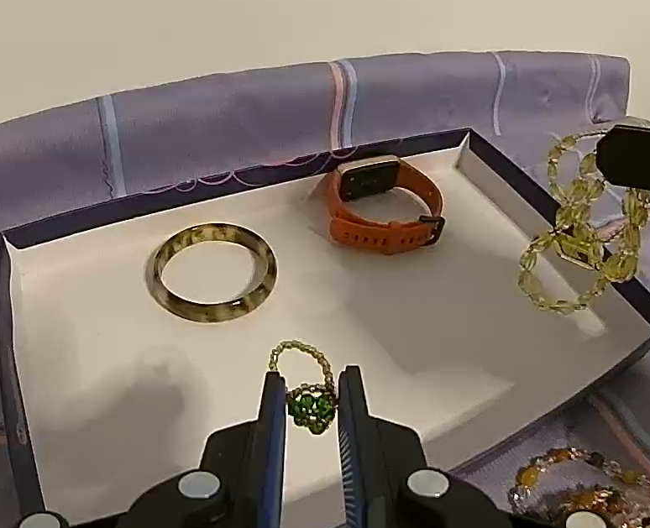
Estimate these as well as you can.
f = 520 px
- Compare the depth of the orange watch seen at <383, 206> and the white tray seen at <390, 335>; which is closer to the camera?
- the white tray
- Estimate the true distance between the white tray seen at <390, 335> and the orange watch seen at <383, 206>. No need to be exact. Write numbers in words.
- ten centimetres
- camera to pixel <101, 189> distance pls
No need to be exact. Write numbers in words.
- thirty-two centimetres
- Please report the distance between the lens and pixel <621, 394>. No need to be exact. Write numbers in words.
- twenty-three centimetres
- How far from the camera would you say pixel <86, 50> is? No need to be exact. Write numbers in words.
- twenty-eight centimetres
